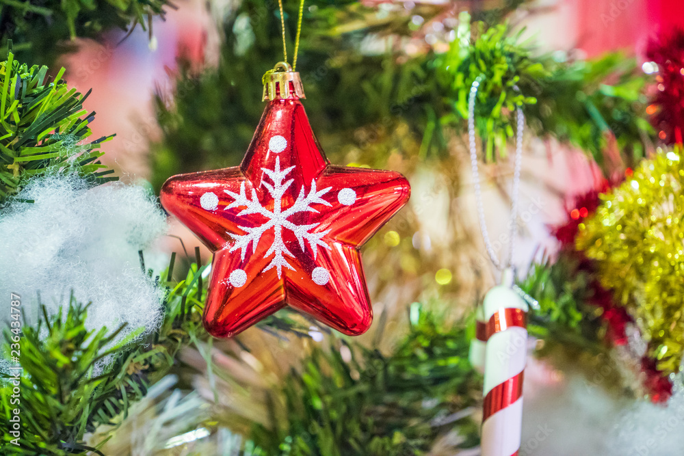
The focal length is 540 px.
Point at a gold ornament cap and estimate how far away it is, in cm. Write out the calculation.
Location: (282, 83)
Endpoints: (261, 80), (303, 87)
Size in pixels = sqrt((303 - 261)^2 + (87 - 80)^2) = 43 px
Actual size ≈ 1.1 cm
Distance = focal length * actual size / size in pixels = 540 * 1.1 / 43 = 13.8 cm
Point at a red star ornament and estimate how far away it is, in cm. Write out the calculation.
Location: (286, 227)
Endpoints: (288, 305), (290, 73)
Size in pixels = sqrt((290 - 288)^2 + (305 - 73)^2) = 232 px
Actual size ≈ 5.7 cm
Distance = focal length * actual size / size in pixels = 540 * 5.7 / 232 = 13.3 cm
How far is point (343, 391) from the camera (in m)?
0.151
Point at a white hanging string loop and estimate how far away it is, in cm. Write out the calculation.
Location: (477, 180)
Endpoints: (483, 76), (503, 269)
Size in pixels = sqrt((503 - 483)^2 + (269 - 76)^2) = 194 px
Actual size ≈ 5.5 cm
Distance = focal length * actual size / size in pixels = 540 * 5.5 / 194 = 15.3 cm
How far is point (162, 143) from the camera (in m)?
0.172
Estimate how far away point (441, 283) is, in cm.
20.4
